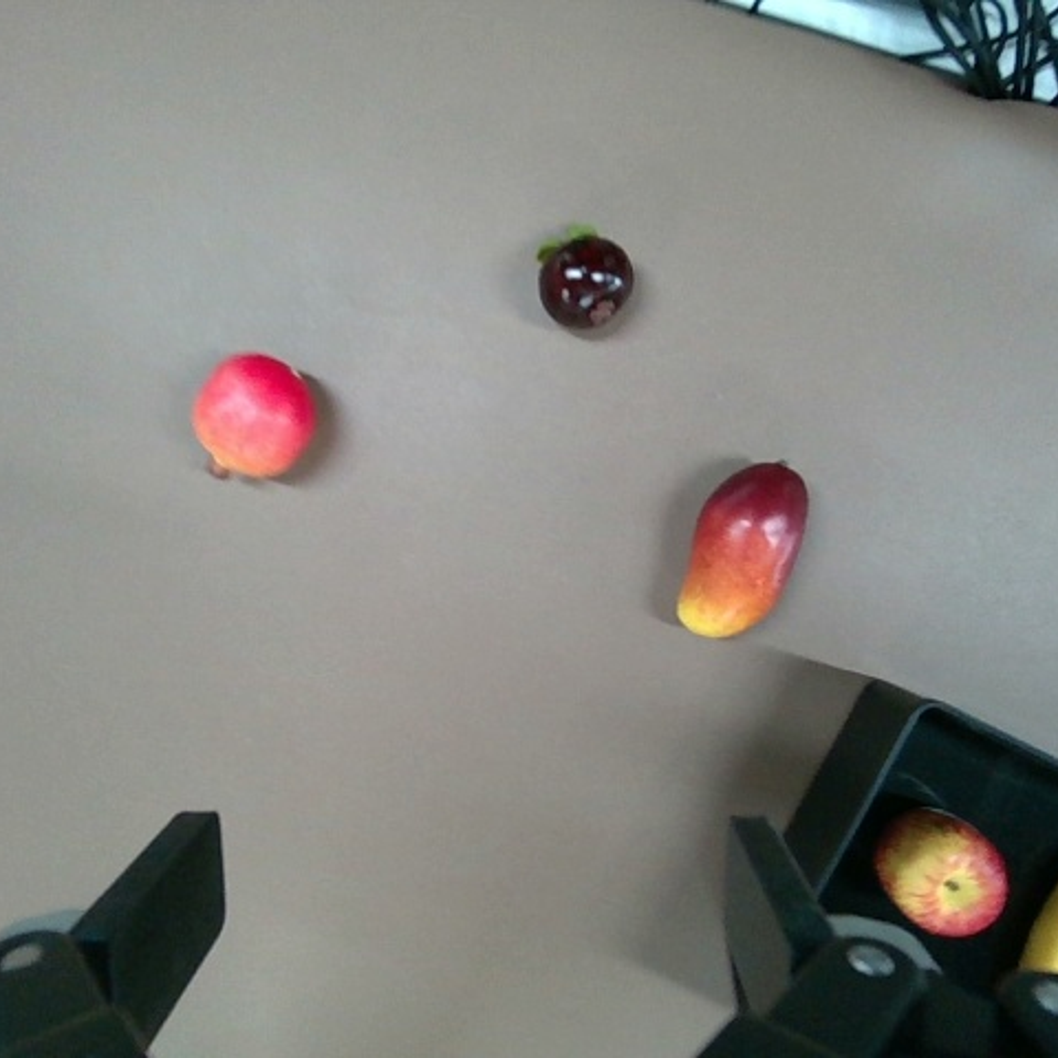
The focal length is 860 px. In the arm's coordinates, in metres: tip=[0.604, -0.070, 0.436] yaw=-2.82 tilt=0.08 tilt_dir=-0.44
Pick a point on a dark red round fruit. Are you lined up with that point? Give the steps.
Dark red round fruit: at (587, 276)
Going straight down, the gripper lands at: (549, 605)
Error right in the picture ≈ 0.030 m
Error up in the picture ≈ 0.213 m
Picture right, in the arm's axes = (cos(yaw), sin(yaw)) = (cos(-2.82), sin(-2.82)) = (-0.949, -0.316)
Picture up, in the arm's axes = (-sin(yaw), cos(yaw)) = (0.316, -0.949)
Move = error right · picture right + error up · picture up = 0.030 · (-0.949, -0.316) + 0.213 · (0.316, -0.949) = (0.039, -0.212) m
New position = tip + move = (0.604, -0.070) + (0.039, -0.212) = (0.643, -0.282) m
Distance to move = √(0.039² + (-0.212)²) = 0.216 m
Lined up (within 0.02 m)? 0.216 ≥ 0.02, so no
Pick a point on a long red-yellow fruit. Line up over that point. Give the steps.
Long red-yellow fruit: at (748, 538)
Going straight down, the gripper lands at: (549, 605)
Error right in the picture ≈ 0.128 m
Error up in the picture ≈ 0.047 m
Picture right, in the arm's axes = (cos(yaw), sin(yaw)) = (cos(-2.82), sin(-2.82)) = (-0.949, -0.316)
Picture up, in the arm's axes = (-sin(yaw), cos(yaw)) = (0.316, -0.949)
Move = error right · picture right + error up · picture up = 0.128 · (-0.949, -0.316) + 0.047 · (0.316, -0.949) = (-0.107, -0.085) m
New position = tip + move = (0.604, -0.070) + (-0.107, -0.085) = (0.497, -0.155) m
Distance to move = √((-0.107)² + (-0.085)²) = 0.137 m
Already lined up (within 0.02 m)? 0.137 ≥ 0.02, so no
